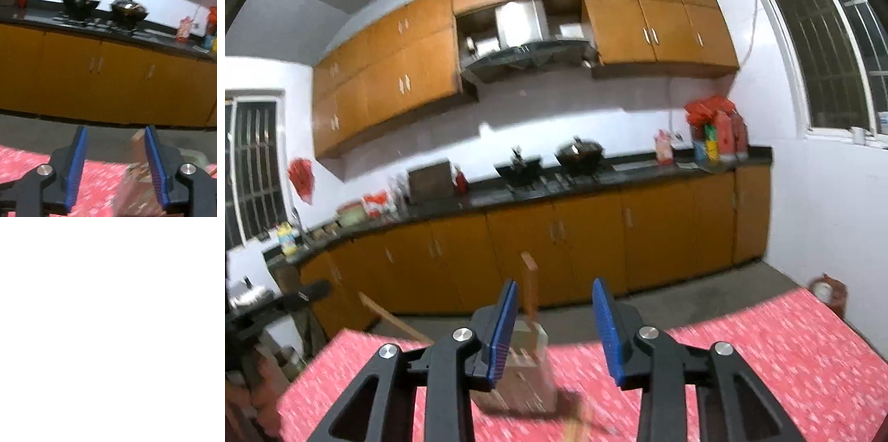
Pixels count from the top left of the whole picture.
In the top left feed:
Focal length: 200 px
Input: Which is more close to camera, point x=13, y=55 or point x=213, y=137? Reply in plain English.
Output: Of point x=213, y=137 and point x=13, y=55, the one nearer the lens is point x=13, y=55.
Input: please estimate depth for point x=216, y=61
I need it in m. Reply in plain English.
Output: The image puts point x=216, y=61 at a depth of 1.47 m.
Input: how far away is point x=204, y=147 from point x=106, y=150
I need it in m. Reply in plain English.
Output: A straight line from point x=106, y=150 to point x=204, y=147 would be 0.90 m long.
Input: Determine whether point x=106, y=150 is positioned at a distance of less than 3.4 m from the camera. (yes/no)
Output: Yes
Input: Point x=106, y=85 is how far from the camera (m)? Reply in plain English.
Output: The distance between the lens and point x=106, y=85 is 1.44 m.
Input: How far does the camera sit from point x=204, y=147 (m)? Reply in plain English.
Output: Looking through the camera, point x=204, y=147 is about 1.65 m away.
